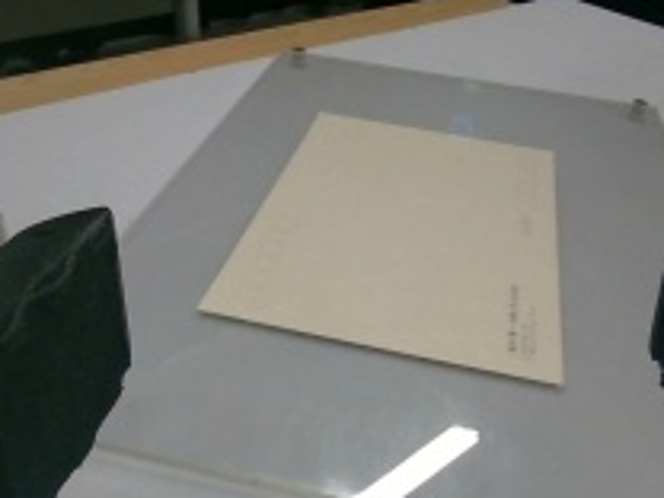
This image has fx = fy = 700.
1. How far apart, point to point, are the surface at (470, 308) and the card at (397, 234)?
2.2 in
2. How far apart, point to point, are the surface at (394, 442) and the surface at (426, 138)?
8.7 in
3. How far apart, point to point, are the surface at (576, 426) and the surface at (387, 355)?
2.6 in
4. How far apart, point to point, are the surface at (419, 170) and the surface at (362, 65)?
6.0 in
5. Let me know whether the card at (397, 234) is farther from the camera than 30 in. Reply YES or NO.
NO
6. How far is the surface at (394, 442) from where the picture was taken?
8.3 in
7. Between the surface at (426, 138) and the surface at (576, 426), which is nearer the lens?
The surface at (576, 426)
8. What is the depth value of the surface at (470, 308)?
10.5 in
